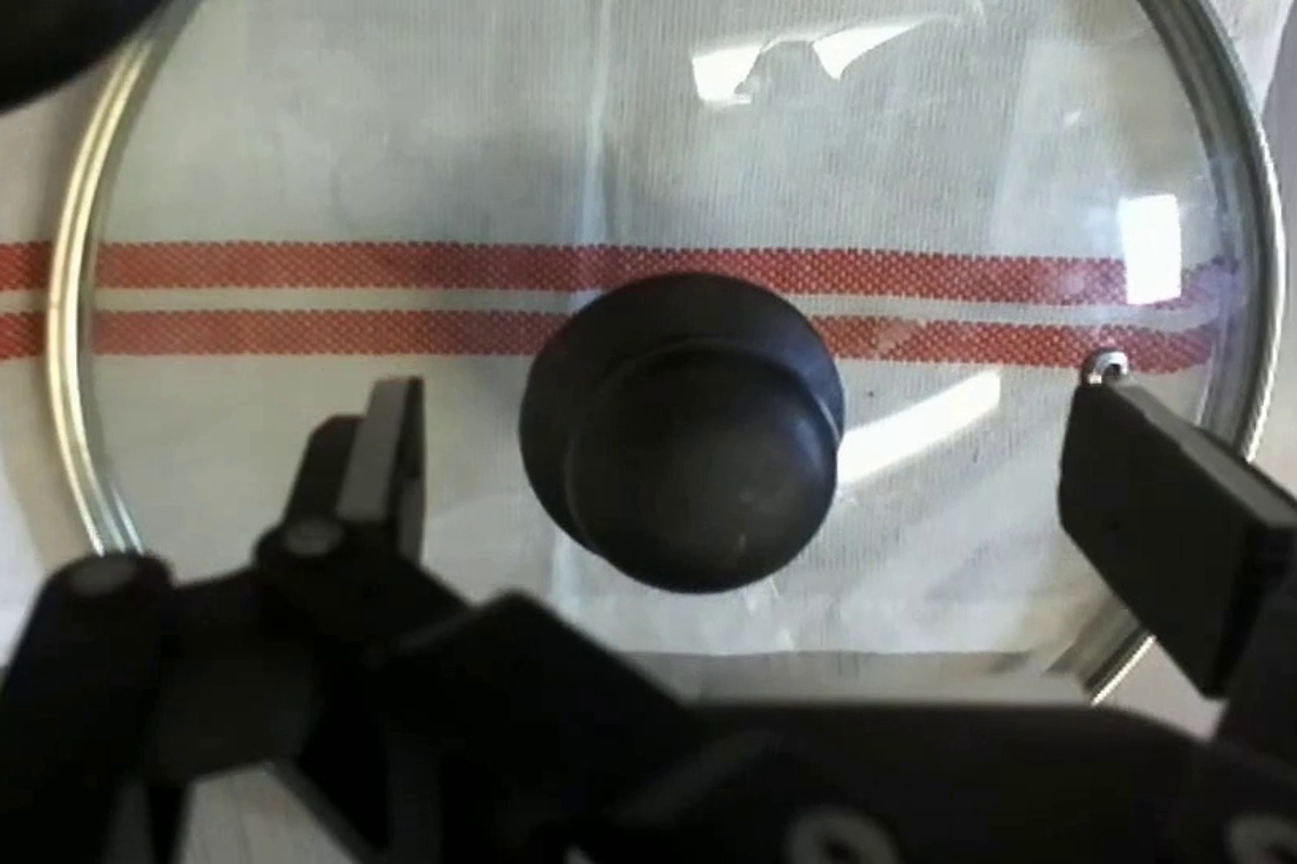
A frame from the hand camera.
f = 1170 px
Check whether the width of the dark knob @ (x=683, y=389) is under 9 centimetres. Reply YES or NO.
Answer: YES
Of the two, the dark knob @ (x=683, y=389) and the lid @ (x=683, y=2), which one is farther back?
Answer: the lid
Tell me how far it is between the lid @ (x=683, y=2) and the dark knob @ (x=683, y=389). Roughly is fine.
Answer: 3 inches
